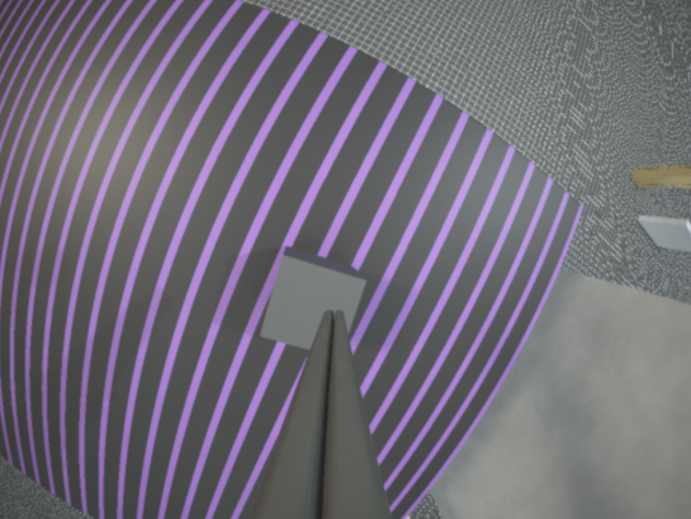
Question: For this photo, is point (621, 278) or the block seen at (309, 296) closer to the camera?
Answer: The closer one is the block seen at (309, 296).

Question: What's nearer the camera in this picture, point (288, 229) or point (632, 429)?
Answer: Point (288, 229) is nearer.

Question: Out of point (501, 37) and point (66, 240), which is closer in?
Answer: Pretty sure it's point (66, 240).

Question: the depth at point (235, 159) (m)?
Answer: Somewhere near 0.220 m.

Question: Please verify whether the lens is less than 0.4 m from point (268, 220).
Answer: yes

